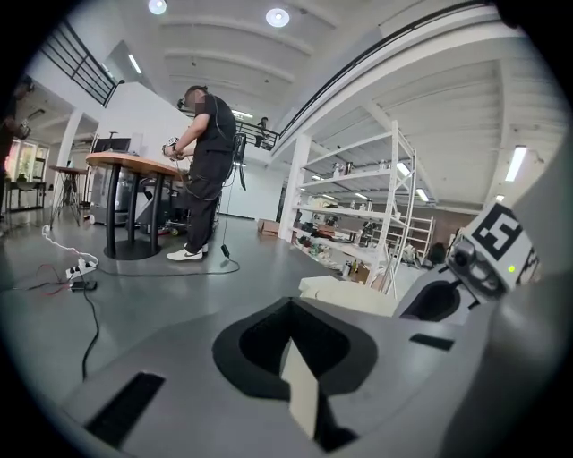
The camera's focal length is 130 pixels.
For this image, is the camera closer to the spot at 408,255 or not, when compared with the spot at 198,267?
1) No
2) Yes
1
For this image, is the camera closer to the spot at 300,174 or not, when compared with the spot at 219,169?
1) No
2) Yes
1
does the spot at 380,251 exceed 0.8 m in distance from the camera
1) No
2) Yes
2
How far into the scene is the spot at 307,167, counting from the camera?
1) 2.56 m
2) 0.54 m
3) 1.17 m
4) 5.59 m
1
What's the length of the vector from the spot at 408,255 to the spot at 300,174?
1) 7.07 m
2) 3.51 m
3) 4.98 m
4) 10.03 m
3
